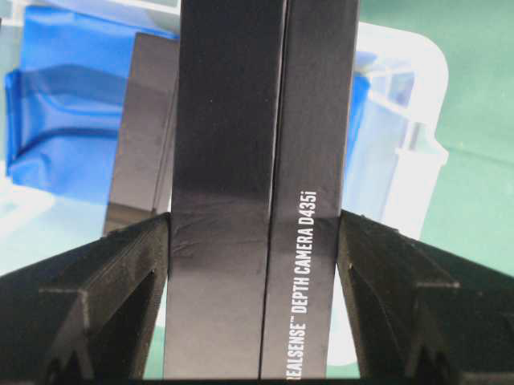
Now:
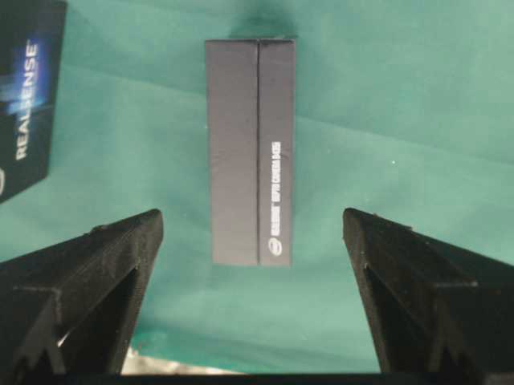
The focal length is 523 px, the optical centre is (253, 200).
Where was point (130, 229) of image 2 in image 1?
on the gripper
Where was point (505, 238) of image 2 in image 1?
out of view
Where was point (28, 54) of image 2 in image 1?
hidden
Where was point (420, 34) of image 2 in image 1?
hidden
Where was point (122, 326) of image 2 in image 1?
on the gripper
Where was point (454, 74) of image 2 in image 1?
hidden
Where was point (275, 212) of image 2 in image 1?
out of view
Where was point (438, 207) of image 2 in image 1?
out of view
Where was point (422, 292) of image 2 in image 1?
on the gripper
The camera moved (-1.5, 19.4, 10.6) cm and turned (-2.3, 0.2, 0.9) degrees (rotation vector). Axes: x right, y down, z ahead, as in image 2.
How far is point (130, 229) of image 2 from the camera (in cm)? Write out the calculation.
In image 1: it moves with the camera, so can't triangulate
Depth by eye ≈ 13.5 cm
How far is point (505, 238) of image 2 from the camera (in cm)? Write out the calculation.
In image 1: out of view, so can't triangulate
Depth by eye ≈ 41.4 cm
